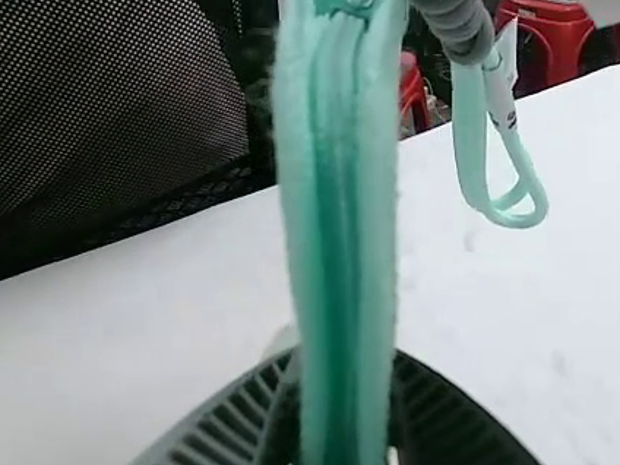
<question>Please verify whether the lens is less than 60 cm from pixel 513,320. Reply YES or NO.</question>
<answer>YES.</answer>
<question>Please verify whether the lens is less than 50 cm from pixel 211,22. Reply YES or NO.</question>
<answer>NO.</answer>
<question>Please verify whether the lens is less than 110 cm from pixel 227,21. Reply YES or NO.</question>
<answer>YES.</answer>
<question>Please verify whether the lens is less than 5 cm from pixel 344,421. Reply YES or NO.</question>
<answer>NO.</answer>
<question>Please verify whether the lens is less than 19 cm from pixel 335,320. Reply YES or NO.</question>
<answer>YES.</answer>
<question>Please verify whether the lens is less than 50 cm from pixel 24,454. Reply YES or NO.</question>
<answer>YES.</answer>
